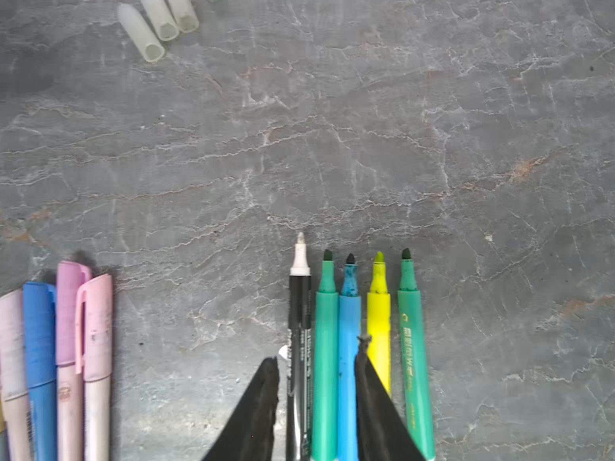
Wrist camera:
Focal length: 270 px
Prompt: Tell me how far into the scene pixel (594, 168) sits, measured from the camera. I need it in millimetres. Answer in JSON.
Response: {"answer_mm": 203}

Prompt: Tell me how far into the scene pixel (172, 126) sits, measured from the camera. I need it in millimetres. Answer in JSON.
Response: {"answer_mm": 196}

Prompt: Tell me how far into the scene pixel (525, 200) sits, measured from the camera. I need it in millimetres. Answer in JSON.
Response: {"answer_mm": 198}

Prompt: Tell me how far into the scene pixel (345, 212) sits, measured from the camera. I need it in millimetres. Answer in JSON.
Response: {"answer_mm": 194}

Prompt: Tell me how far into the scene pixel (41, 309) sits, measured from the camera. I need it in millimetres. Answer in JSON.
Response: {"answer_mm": 171}

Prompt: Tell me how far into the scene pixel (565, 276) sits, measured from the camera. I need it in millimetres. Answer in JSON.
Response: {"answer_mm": 194}

